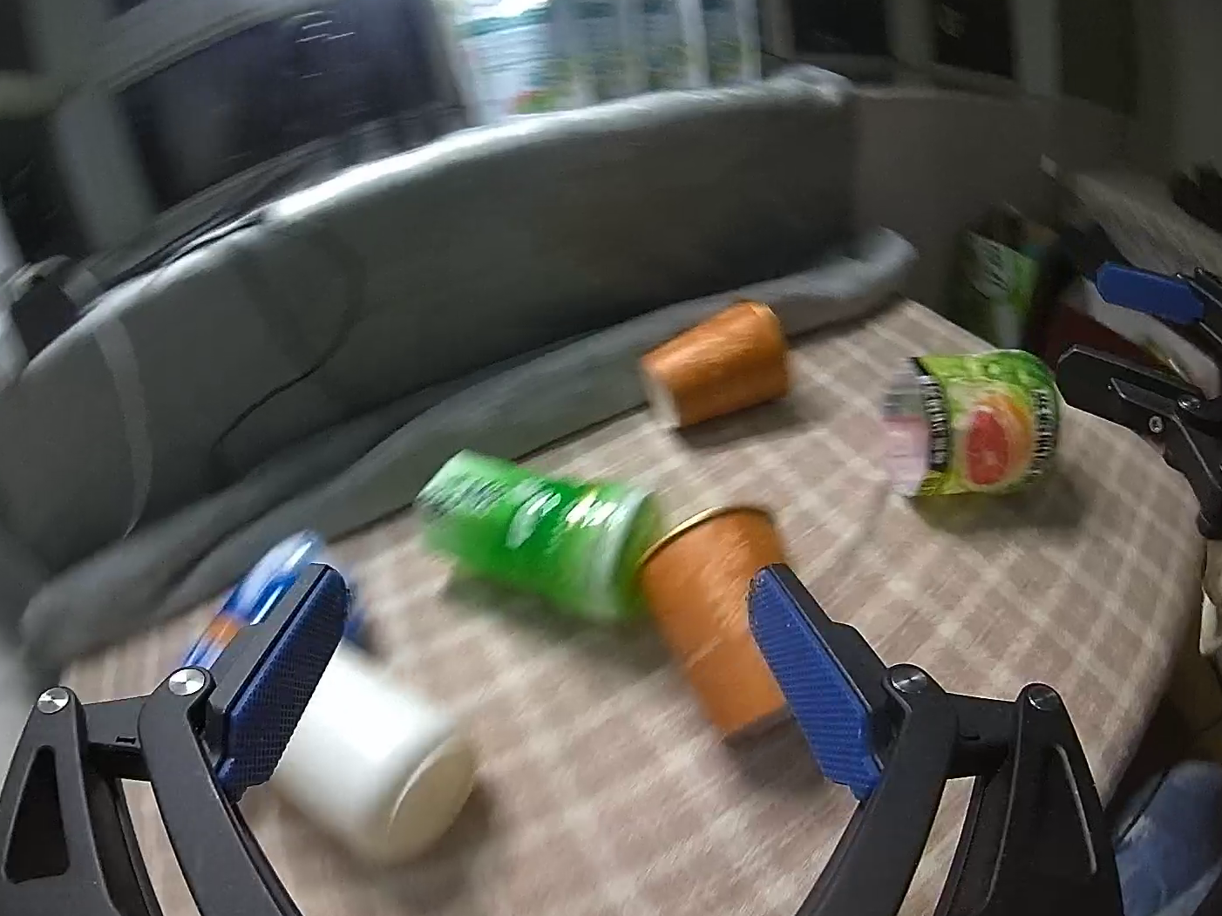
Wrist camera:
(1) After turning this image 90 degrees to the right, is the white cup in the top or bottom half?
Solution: top
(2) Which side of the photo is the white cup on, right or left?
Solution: left
